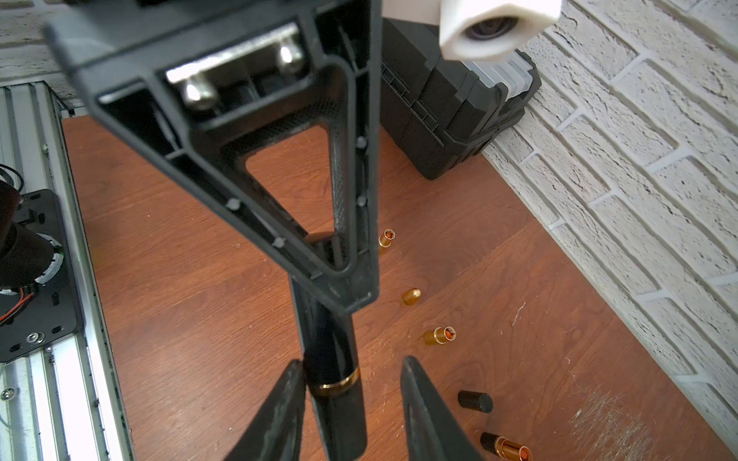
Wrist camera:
How far laterally do the gripper fingers have to travel to be aligned with the gold tube located at column 442, row 335? A rough figure will do. Reply in plain English.
=> Something like 109 mm to the right.
What's the approach-axis offset to the gold tube located at column 442, row 335 from the fingertips? A rough figure will do. Reply in plain English.
=> About 185 mm.
